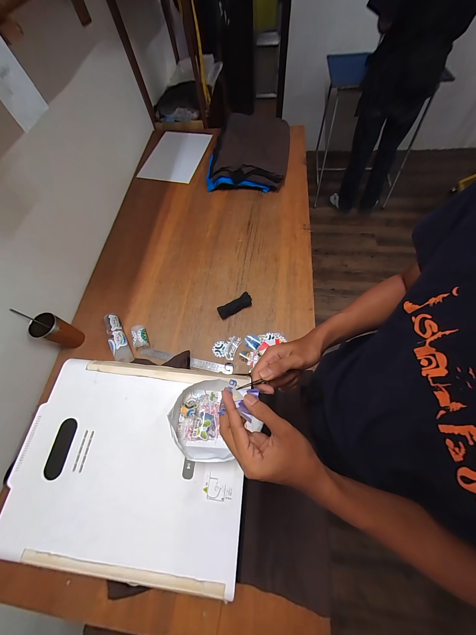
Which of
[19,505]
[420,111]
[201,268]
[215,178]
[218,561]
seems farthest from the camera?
[420,111]

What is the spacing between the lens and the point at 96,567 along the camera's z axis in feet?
1.422

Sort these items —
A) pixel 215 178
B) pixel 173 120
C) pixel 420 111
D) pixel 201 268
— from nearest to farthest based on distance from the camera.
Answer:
pixel 201 268 < pixel 215 178 < pixel 173 120 < pixel 420 111

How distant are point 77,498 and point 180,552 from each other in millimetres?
247

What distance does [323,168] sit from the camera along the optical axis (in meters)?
2.072

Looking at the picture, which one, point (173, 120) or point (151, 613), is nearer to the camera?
point (151, 613)

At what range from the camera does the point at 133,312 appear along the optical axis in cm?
84.6

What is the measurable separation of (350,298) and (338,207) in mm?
957

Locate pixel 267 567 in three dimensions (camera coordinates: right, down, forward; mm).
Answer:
(68, 567, 511)

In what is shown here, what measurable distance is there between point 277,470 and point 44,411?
1.979 feet

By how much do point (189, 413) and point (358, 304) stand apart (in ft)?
1.420

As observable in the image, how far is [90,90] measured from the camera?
0.954 m

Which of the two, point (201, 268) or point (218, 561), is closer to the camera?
point (218, 561)

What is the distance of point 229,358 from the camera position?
755mm

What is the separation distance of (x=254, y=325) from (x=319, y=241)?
1.534 metres

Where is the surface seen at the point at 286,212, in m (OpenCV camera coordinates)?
(0.223, -0.479, 1.032)

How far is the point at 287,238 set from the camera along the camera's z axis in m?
0.966

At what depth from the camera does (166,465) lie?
49.8cm

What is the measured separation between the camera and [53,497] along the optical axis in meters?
0.482

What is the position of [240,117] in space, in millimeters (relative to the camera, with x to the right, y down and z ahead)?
(13, -1083, 1221)

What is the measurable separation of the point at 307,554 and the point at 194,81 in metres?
2.147

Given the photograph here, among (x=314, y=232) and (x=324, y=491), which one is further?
(x=314, y=232)

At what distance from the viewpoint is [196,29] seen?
1.104 metres
